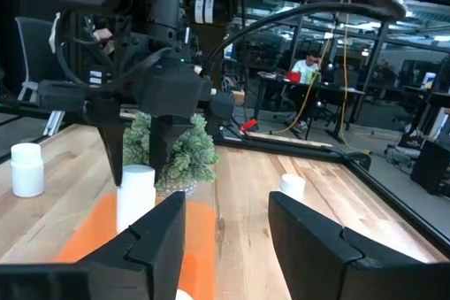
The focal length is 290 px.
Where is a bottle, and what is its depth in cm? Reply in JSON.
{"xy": [27, 164], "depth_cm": 39.4}
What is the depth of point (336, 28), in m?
4.007
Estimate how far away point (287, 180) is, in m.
0.440
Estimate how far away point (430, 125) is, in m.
3.608
